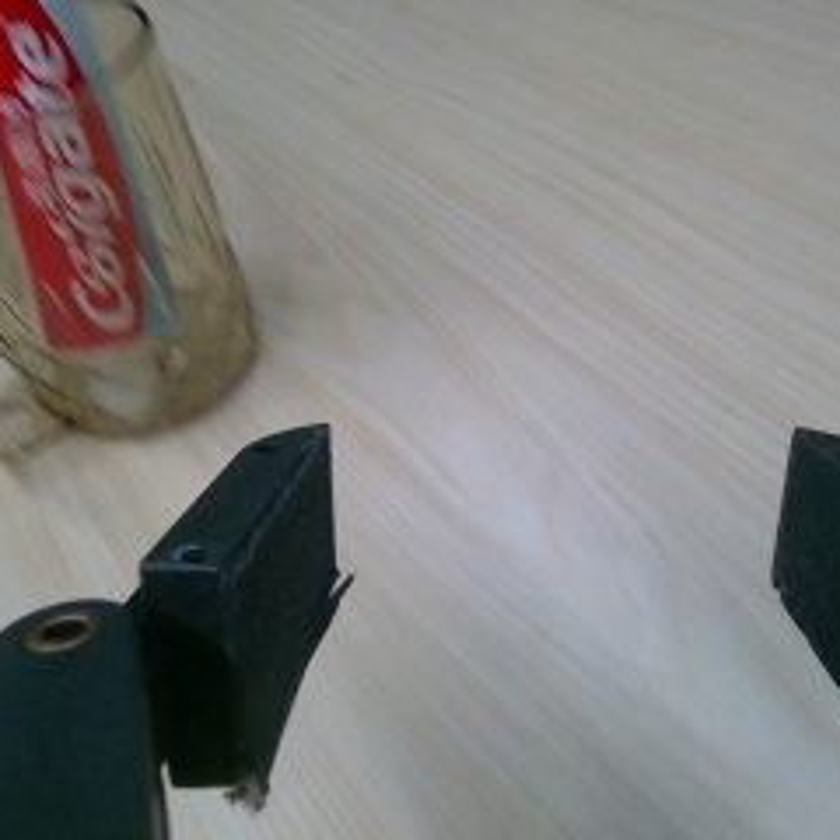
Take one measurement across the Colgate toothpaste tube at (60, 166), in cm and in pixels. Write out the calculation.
Real span: about 2.7 cm
Endpoints: (4, 182), (122, 149)
Span in pixels = sqrt((122 - 4)^2 + (182 - 149)^2) = 123 px
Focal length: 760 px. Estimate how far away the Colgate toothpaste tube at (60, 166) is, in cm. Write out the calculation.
Depth = focal length * real span / span in pixels = 760 * 2.7 / 123 = 16.7 cm
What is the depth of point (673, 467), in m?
0.213
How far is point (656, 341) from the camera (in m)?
0.245
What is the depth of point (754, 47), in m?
0.368
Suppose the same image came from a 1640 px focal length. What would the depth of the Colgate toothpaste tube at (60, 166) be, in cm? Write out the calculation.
Depth = focal length * real span / span in pixels = 1640 * 2.7 / 123 = 36.0 cm
